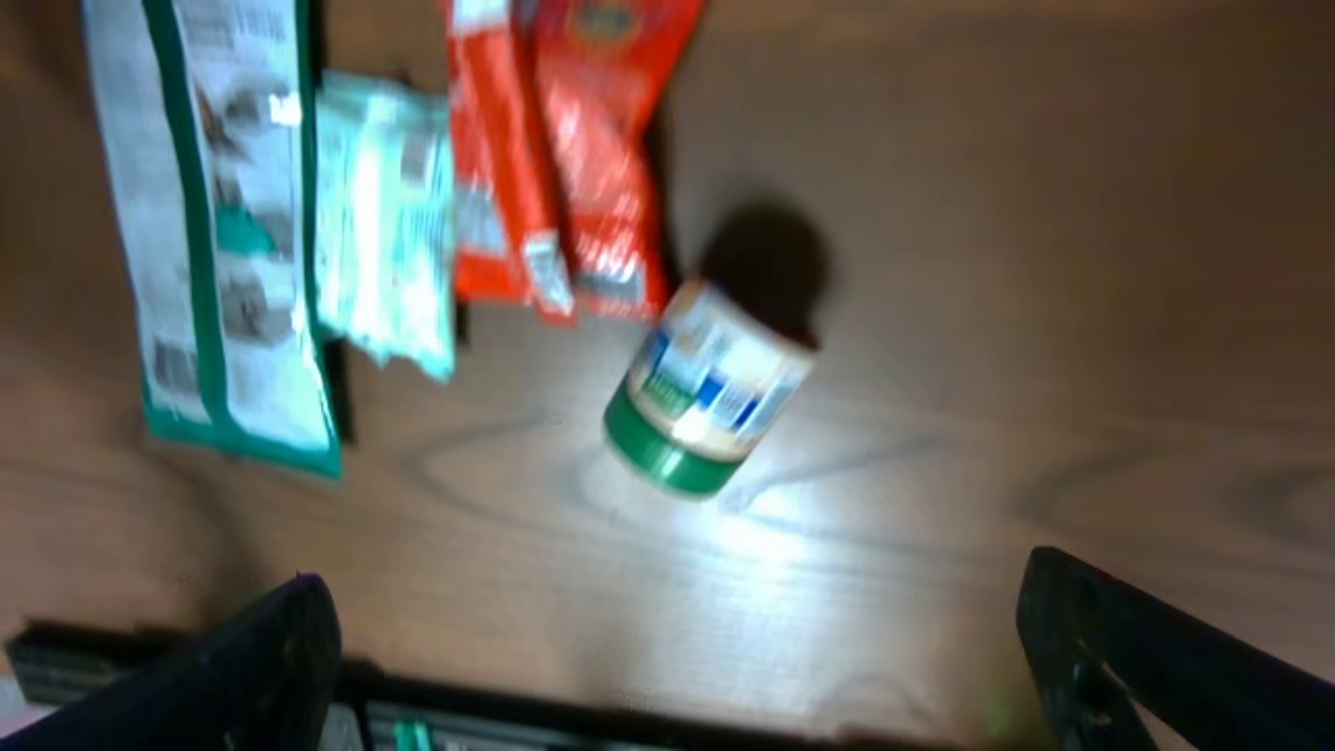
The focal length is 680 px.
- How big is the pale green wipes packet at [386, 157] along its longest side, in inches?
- Approximately 5.4 inches
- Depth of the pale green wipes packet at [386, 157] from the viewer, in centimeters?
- Approximately 31.0 centimeters
